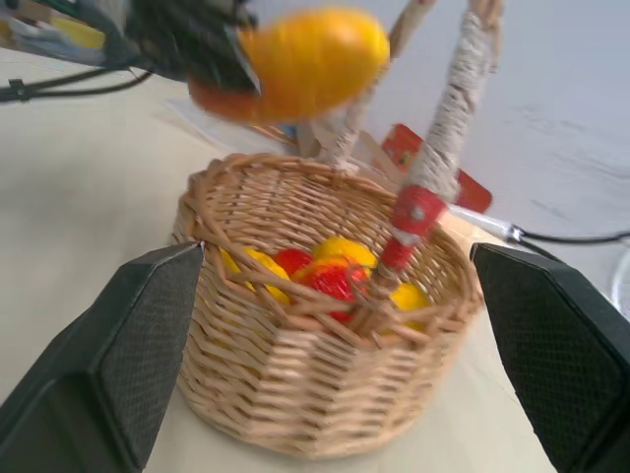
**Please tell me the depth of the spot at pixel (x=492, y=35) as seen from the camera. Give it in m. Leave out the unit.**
0.153

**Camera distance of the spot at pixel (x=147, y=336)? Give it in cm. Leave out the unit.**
6.8

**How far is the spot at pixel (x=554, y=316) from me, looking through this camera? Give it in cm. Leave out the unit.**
6.8

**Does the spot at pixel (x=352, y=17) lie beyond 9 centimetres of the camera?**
yep

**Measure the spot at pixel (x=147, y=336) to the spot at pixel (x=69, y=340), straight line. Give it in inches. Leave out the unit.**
0.5

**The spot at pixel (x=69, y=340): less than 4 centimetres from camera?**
nope

